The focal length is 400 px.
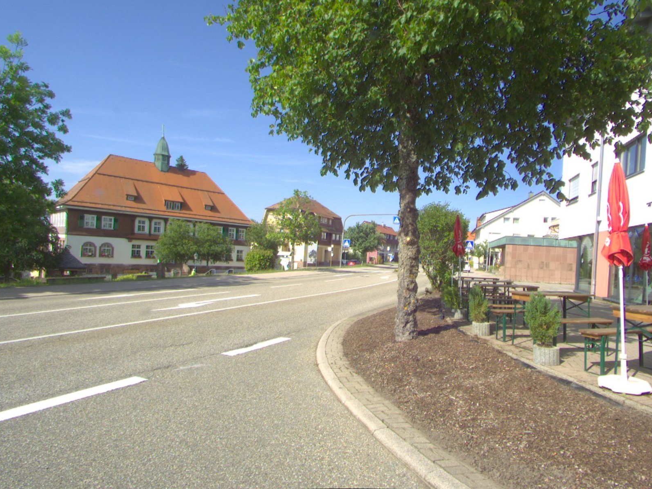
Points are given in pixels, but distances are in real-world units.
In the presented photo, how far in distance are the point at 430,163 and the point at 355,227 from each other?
4616 cm

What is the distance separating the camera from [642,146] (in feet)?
41.9

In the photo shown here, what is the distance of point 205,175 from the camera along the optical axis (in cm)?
7319

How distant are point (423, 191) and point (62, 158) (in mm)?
16633

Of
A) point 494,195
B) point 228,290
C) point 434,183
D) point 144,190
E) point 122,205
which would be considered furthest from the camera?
point 144,190

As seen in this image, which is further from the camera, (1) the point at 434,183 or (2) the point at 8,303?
(2) the point at 8,303

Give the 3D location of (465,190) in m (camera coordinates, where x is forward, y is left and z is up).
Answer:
(9.38, -3.33, 1.23)

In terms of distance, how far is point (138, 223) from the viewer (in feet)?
197

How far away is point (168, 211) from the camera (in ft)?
206

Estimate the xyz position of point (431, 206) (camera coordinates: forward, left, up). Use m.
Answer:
(16.08, -4.32, 1.47)

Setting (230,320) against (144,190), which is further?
(144,190)

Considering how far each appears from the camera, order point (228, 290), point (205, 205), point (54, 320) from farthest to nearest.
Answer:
point (205, 205)
point (228, 290)
point (54, 320)

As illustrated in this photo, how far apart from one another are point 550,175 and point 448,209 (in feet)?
30.2

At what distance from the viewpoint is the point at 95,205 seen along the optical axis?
55991 mm

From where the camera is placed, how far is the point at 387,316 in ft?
31.0

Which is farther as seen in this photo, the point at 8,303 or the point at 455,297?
the point at 8,303

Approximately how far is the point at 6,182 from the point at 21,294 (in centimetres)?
472

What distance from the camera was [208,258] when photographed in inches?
2297

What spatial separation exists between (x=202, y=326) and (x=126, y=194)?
58.9 meters

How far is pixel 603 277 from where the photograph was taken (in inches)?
577

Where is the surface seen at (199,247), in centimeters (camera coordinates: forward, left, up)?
(5526, 1702, -42)

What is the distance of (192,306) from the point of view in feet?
38.1

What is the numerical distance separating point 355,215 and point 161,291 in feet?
103
